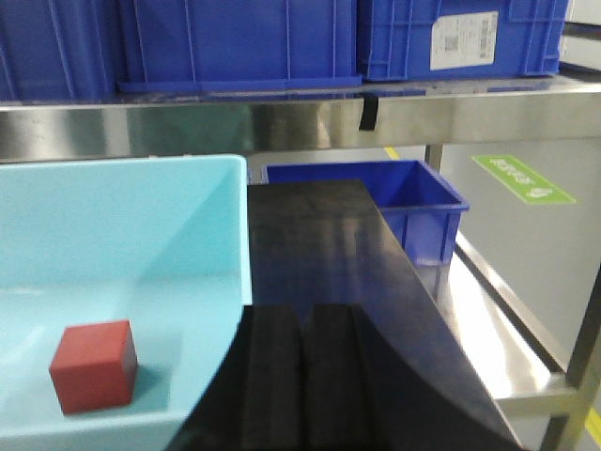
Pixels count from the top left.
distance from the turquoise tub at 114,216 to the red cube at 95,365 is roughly 13.5 cm
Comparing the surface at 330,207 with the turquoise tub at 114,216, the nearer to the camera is the turquoise tub at 114,216.
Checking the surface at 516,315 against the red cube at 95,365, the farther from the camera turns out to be the surface at 516,315.
